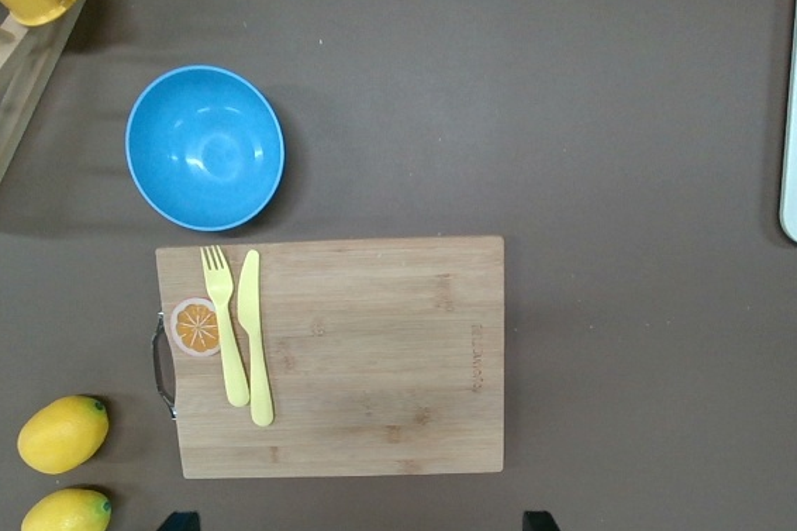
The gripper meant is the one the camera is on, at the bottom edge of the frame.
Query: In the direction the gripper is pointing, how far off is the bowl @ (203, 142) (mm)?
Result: 344
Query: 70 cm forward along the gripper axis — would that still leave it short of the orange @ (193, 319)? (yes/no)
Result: no
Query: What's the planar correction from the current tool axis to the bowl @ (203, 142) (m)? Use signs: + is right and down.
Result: (-0.165, -0.190)
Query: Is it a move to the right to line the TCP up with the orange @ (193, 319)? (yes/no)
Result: no
